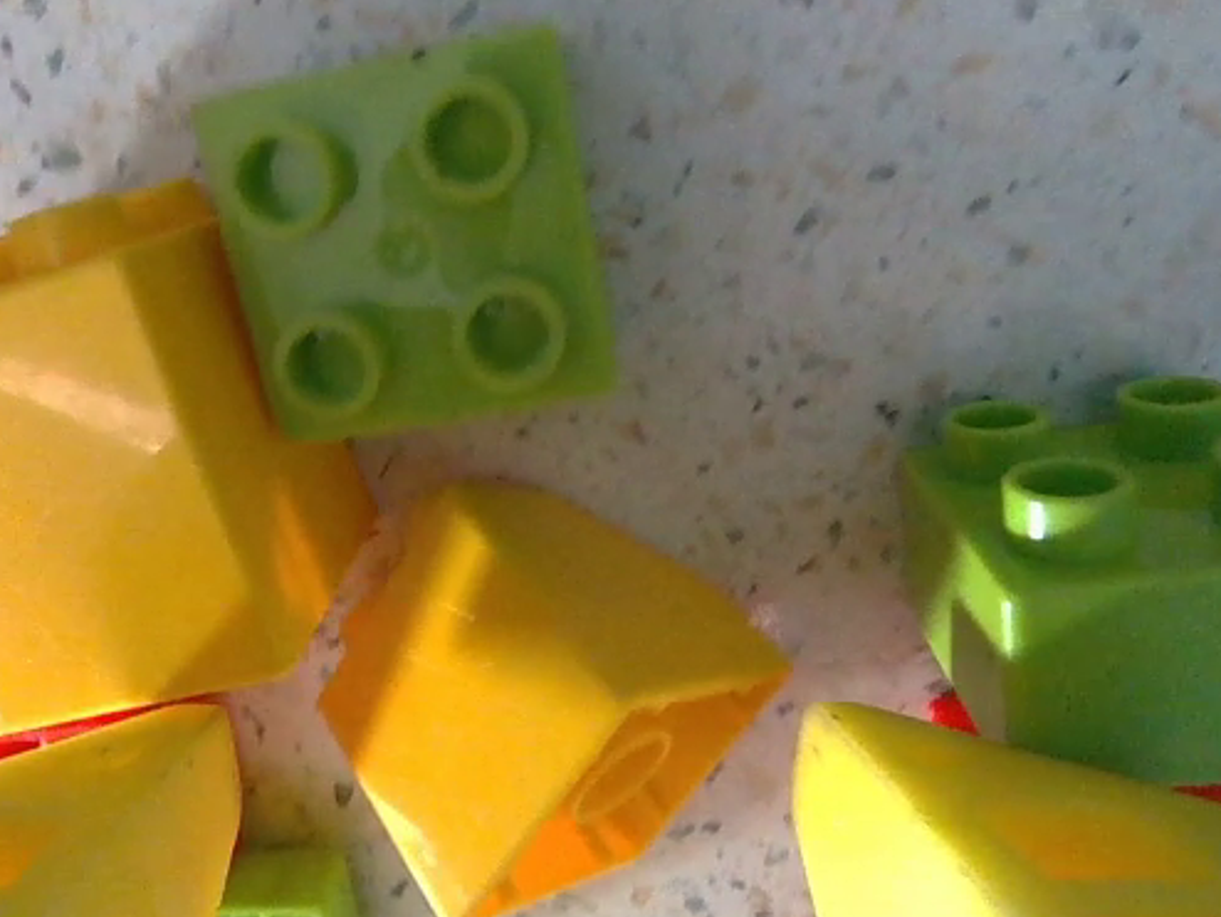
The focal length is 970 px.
- the yellow-orange brick @ <537, 695> aperture needed (cm): 4.2
- the bigger yellow brick @ <77, 460> camera depth (cm): 7.9
